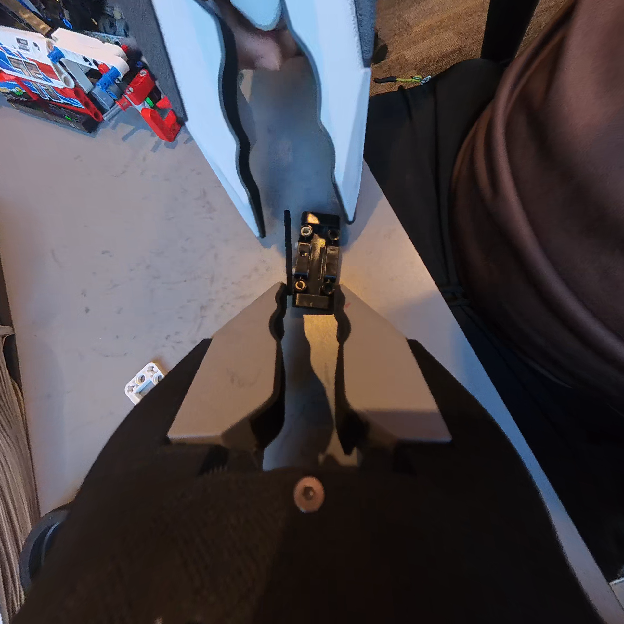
depth to the spot at (343, 308) (cm): 11.0
Distance (the spot at (216, 265), the spot at (590, 487)) (cm): 30.2
larger camera distance the spot at (457, 124) or the spot at (590, 487): spot at (457, 124)
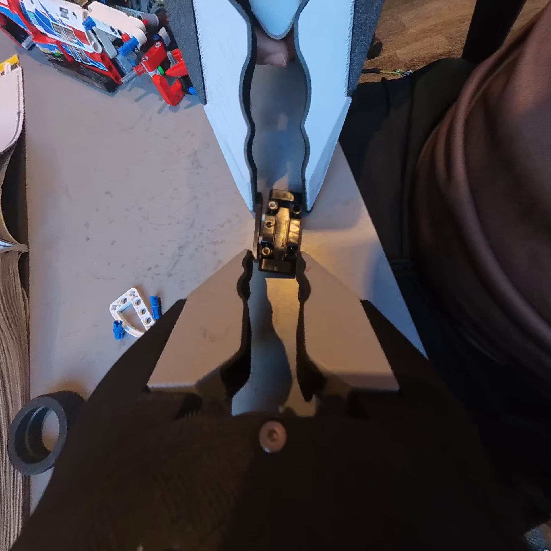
depth to the spot at (294, 483) (cm): 4.3
Distance (the spot at (469, 144), the spot at (352, 132)) (cm): 13.6
larger camera distance the spot at (327, 62) or the spot at (469, 144): spot at (469, 144)
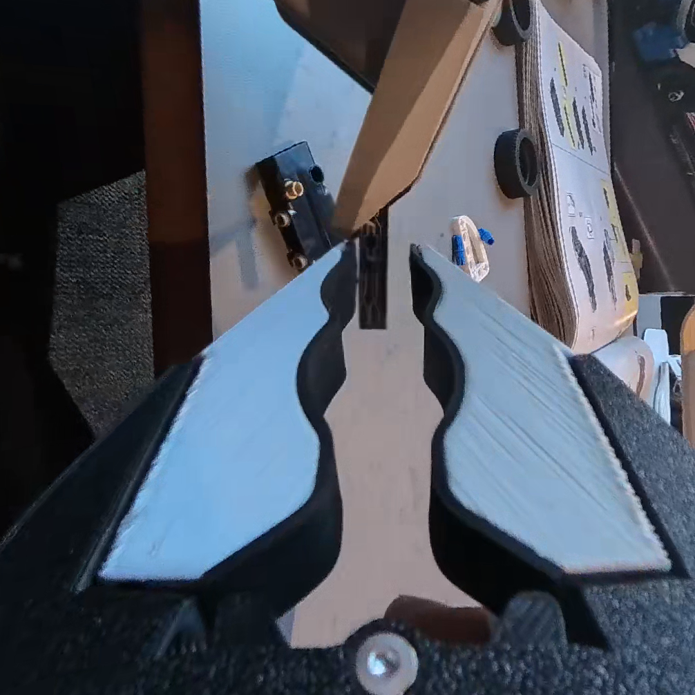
depth to the spot at (172, 170) (cm): 18.2
Distance (the spot at (172, 170), the spot at (693, 677)) (cm): 18.0
larger camera distance the spot at (403, 100) or the spot at (694, 151): spot at (694, 151)
